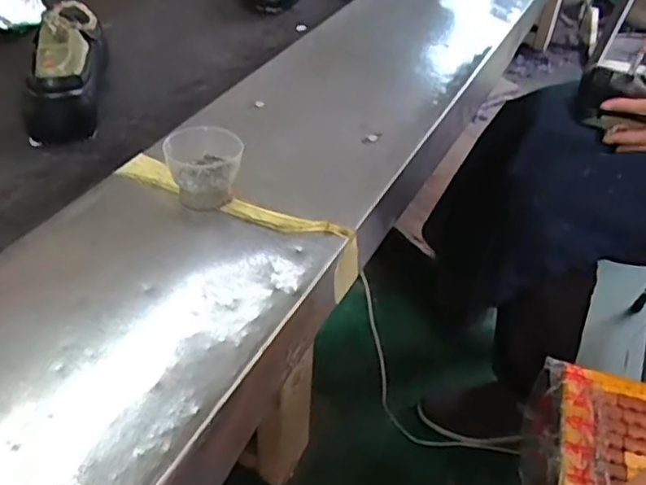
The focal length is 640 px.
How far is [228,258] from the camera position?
492mm

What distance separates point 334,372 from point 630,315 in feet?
1.938

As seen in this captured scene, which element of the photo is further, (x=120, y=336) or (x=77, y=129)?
(x=77, y=129)

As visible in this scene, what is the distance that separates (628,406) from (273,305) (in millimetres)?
437

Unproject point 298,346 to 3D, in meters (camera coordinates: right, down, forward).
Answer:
(-0.018, 0.076, 0.469)

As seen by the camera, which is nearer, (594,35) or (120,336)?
(120,336)

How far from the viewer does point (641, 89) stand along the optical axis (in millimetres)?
810

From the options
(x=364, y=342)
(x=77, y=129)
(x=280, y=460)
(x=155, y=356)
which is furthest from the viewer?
(x=364, y=342)

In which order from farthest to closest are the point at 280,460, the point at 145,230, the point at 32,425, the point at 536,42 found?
the point at 536,42 → the point at 280,460 → the point at 145,230 → the point at 32,425

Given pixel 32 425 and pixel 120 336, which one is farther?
pixel 120 336

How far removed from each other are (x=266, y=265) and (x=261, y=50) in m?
0.460

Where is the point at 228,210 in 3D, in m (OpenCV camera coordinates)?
(-0.079, -0.027, 0.538)

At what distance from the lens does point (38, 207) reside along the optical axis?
1.922 feet

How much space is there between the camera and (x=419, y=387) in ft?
4.169

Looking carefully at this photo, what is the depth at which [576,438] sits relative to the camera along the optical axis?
2.142 feet

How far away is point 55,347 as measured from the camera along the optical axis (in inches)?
16.66

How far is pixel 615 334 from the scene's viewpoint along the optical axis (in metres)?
1.268

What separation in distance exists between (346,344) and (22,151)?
0.738 meters

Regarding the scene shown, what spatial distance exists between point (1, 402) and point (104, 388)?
0.060 m

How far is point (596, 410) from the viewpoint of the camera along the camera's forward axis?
0.674 m

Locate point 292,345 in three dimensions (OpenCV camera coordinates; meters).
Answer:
(-0.022, 0.074, 0.462)

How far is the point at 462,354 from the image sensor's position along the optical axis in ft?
4.194

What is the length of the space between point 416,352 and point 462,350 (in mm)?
92
